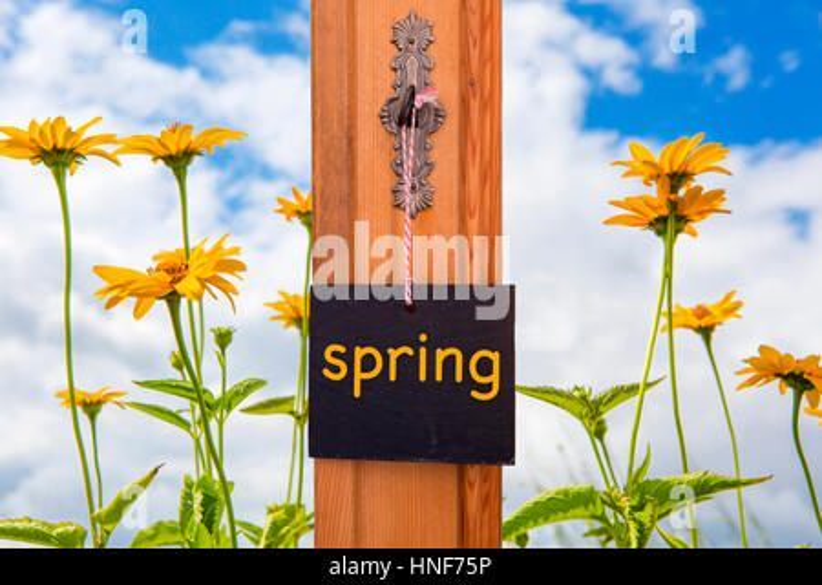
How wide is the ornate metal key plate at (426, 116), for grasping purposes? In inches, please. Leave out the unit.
1.3

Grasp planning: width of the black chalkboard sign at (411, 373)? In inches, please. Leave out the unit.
3.9

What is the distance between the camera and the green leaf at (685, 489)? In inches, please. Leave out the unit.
17.7

